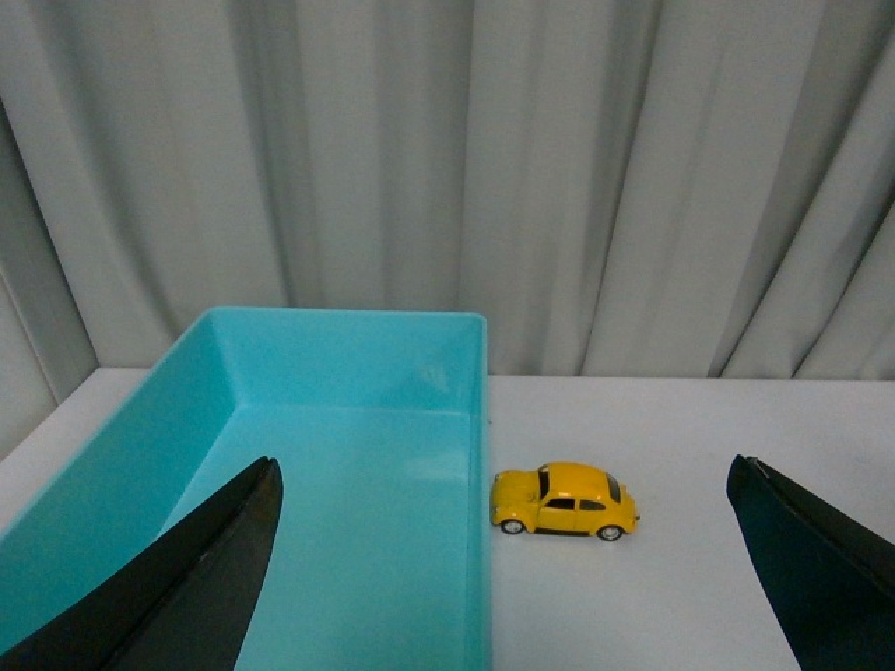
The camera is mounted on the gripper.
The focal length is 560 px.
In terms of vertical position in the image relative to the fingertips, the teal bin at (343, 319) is further up.
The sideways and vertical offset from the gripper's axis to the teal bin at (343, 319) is 9.5 cm left and 14.8 cm down.
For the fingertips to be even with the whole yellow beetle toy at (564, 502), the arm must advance 20.1 cm.
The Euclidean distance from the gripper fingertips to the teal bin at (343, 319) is 38.3 cm.
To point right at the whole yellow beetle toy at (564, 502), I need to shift 7.2 cm right and 21.8 cm down.
